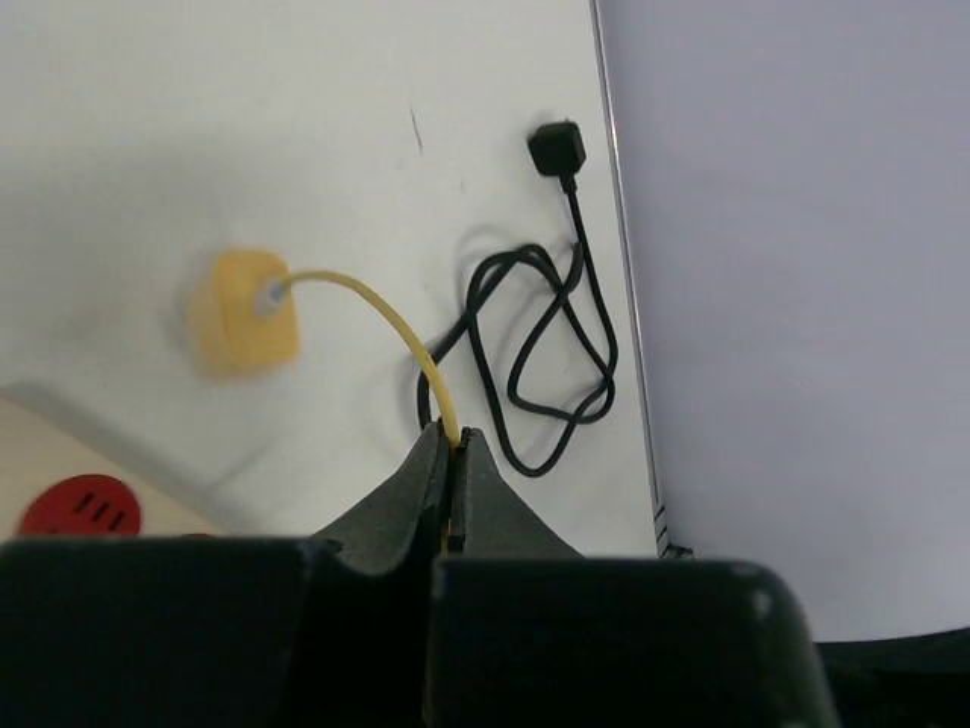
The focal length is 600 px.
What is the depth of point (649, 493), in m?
0.647
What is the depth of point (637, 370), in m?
0.613
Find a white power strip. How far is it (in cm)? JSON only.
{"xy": [62, 489], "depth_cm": 19.1}
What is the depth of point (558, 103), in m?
0.462
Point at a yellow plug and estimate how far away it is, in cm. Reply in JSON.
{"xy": [237, 342], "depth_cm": 26.7}
